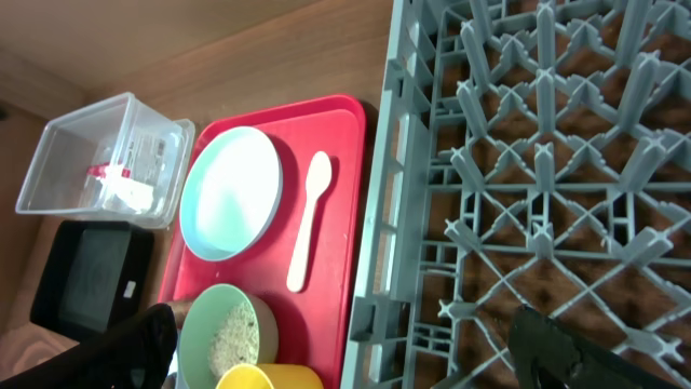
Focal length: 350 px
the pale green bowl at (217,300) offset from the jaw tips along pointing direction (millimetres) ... 241
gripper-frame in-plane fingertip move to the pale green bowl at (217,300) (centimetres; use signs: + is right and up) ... [-14.5, -20.8]
